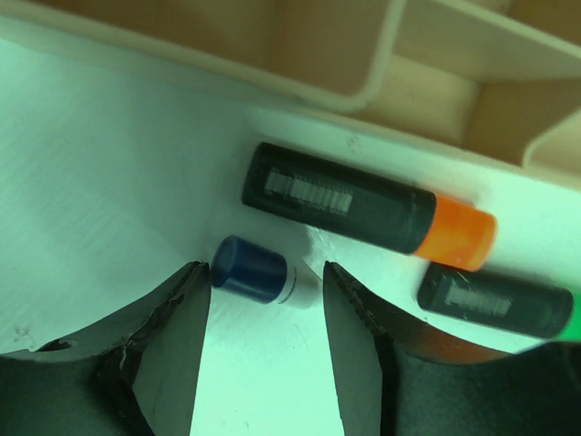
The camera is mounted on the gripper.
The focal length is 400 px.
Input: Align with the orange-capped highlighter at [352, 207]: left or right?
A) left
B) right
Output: B
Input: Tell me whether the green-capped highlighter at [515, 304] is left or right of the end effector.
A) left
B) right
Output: B
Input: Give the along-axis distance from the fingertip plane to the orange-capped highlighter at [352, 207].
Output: 1.6 centimetres
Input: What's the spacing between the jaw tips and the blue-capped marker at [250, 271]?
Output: 1.3 centimetres
